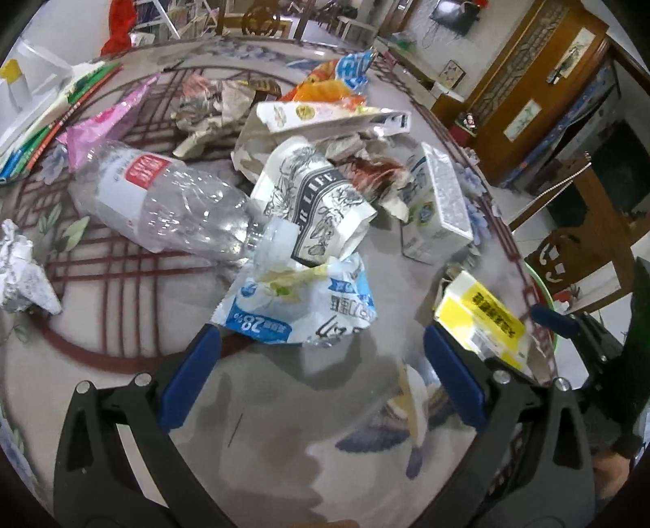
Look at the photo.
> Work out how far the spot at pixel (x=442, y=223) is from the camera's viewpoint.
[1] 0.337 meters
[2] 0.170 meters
[2]
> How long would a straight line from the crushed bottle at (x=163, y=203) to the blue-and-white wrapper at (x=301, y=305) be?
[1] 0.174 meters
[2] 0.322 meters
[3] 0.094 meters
[3]
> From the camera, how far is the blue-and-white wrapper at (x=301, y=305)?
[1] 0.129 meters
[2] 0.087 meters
[1]
